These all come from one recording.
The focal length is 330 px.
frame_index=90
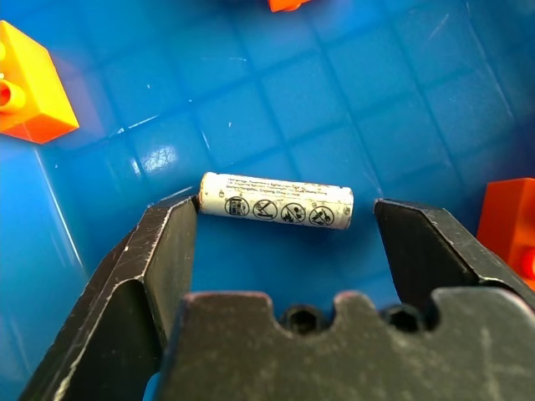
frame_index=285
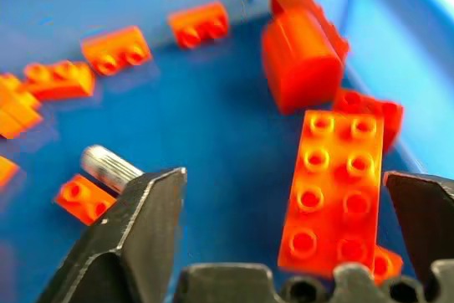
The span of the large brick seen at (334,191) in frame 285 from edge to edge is 1.1 inches.
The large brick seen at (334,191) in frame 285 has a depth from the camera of 4.2 inches.
